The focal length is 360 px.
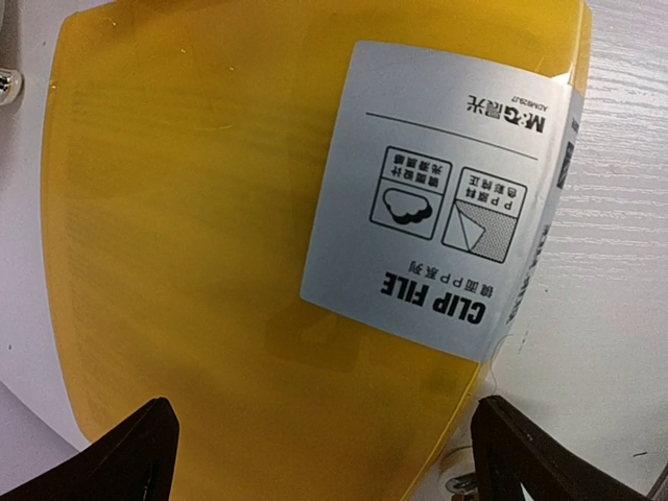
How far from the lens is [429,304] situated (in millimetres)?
85

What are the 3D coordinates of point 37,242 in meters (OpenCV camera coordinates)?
(-0.194, -0.001, 0.186)

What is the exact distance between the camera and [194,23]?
0.108 m

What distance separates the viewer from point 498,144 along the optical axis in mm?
72

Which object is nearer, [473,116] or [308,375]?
[473,116]

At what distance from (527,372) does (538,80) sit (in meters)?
0.086

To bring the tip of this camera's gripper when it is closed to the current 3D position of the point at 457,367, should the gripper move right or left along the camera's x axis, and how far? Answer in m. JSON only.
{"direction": "right", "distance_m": 0.039}

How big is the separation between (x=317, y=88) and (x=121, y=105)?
0.093m

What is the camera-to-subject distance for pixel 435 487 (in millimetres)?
115

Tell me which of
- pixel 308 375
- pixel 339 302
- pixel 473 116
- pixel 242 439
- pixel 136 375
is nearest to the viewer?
pixel 473 116

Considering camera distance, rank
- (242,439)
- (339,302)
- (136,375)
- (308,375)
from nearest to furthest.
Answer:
(339,302)
(308,375)
(242,439)
(136,375)

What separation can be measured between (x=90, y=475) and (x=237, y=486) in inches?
5.03

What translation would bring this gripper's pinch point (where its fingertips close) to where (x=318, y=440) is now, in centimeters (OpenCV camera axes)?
(-0.2, 2.3, 2.9)

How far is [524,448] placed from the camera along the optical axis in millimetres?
65

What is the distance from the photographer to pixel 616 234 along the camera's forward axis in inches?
3.12

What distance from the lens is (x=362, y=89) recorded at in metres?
0.082

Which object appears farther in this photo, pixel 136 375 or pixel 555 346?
pixel 136 375

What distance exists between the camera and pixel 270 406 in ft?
0.420

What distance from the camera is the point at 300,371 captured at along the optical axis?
118 millimetres

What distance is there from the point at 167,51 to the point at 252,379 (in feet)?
0.430

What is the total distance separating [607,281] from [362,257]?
2.99 inches

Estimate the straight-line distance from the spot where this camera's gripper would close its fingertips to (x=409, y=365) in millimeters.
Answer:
32

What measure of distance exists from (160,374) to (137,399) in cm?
3.8

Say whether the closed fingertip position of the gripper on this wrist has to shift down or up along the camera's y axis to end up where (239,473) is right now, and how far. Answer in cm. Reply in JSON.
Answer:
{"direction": "down", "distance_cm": 6.1}

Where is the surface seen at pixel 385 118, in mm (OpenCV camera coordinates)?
(15, -30, 81)

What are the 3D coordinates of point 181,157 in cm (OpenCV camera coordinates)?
(-5.2, -3.2, 12.0)

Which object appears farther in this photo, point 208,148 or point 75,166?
point 75,166
